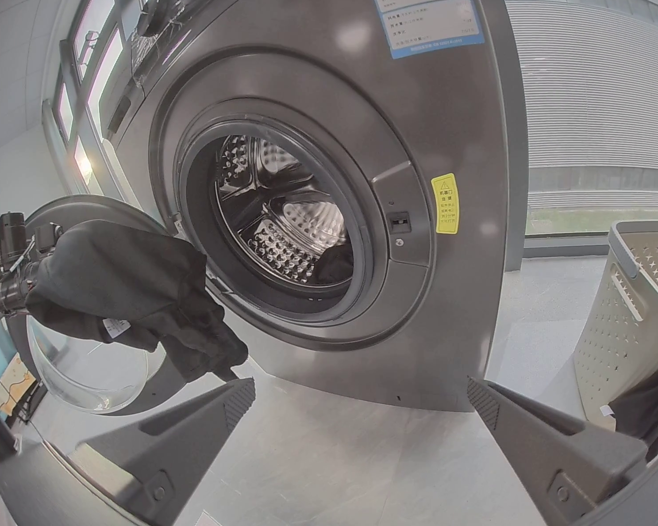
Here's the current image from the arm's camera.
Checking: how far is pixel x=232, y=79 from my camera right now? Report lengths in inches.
approximately 7.5 in
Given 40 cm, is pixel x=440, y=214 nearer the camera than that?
yes
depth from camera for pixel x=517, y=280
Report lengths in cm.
approximately 63.3 cm
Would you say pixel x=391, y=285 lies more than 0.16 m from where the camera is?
yes
